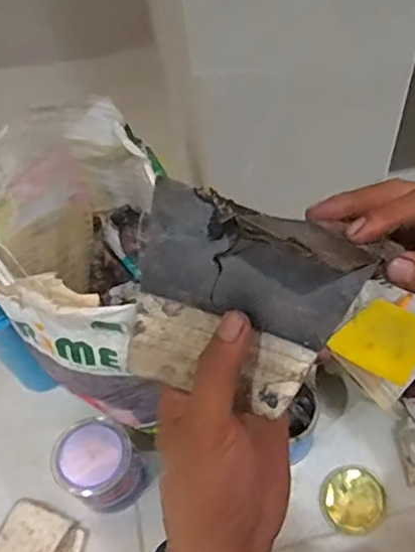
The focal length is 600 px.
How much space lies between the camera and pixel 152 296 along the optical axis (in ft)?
0.99

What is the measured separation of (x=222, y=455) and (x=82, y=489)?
58.1cm

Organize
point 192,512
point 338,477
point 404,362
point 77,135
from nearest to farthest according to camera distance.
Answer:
point 192,512, point 77,135, point 404,362, point 338,477

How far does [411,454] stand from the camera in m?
0.89

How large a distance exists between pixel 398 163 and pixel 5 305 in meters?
1.04

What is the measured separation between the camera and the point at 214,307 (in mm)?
299

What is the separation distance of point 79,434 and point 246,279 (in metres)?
0.58

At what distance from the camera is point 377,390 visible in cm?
86.6

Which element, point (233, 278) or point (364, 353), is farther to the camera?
point (364, 353)

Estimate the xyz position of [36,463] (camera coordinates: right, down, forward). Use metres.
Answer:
(-0.246, 0.282, 0.948)

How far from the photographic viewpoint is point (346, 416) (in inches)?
37.25

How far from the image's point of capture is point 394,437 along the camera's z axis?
91.5cm

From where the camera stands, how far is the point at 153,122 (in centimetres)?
133.2

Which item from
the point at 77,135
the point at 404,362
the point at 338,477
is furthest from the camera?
the point at 338,477

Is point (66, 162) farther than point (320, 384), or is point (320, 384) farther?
point (320, 384)

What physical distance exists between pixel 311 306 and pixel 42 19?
1.18 metres

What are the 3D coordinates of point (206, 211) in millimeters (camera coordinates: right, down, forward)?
(1, -31, 287)

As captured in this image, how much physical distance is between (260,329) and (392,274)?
73 millimetres

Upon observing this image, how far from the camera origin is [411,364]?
0.80m

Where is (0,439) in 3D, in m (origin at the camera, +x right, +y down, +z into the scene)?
(-0.306, 0.251, 0.978)

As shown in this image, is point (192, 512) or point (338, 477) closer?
point (192, 512)

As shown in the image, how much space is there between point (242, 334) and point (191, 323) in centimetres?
2.9

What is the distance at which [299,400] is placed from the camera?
36.99 inches
